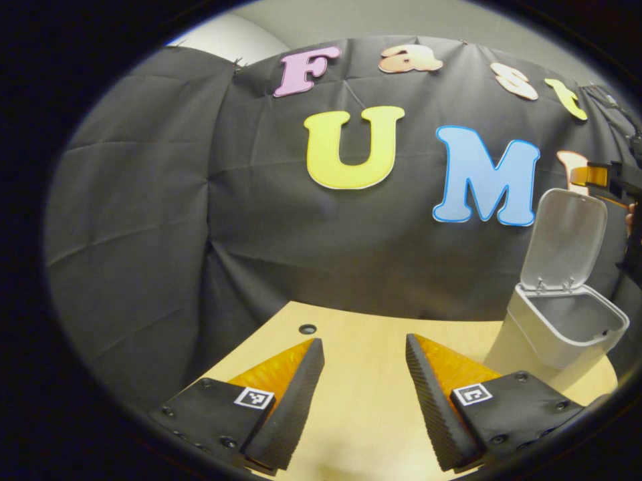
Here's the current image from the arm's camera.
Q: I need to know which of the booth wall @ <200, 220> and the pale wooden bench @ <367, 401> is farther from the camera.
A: booth wall
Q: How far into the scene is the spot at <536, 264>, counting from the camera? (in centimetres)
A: 23.1
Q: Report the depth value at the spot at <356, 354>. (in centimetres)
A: 50.0
